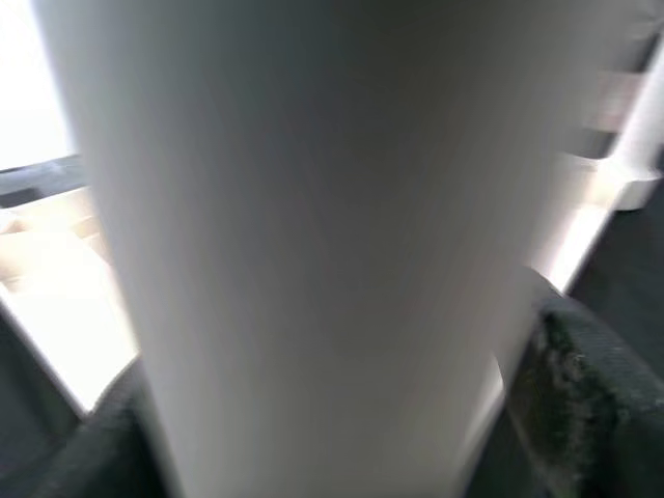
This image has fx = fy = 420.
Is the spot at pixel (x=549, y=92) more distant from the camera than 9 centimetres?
nope

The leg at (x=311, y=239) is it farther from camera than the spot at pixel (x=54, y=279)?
nope

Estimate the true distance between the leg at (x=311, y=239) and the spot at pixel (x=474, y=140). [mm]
Roughly 21 millimetres.

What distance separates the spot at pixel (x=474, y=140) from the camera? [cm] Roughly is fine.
Somewhere near 5 centimetres.

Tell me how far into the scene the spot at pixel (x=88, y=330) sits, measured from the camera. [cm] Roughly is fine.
The camera is 24 centimetres from the spot at pixel (x=88, y=330).

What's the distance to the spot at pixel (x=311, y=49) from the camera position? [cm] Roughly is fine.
It's about 4 centimetres away.

